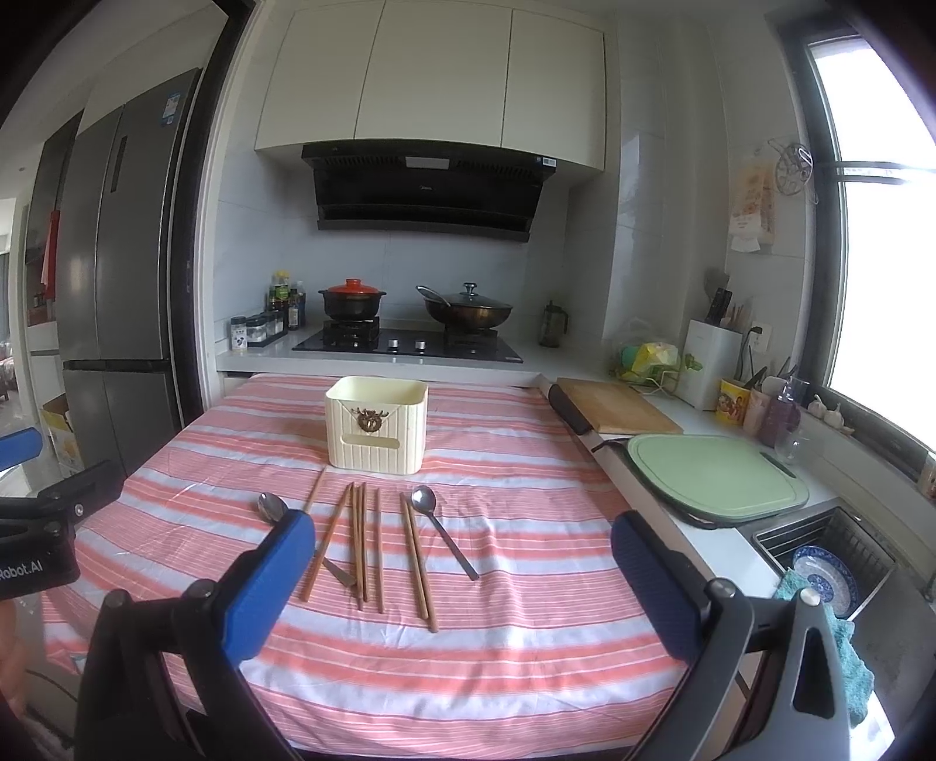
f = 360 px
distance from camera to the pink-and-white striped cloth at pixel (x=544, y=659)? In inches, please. 10.8
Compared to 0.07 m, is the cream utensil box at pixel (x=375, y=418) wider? yes
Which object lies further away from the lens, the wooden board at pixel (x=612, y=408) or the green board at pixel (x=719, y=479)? wooden board
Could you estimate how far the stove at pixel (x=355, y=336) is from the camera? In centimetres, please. 120.2
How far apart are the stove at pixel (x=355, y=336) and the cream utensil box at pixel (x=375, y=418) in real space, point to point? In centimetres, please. 75.5
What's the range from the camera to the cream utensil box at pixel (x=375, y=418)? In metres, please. 0.533
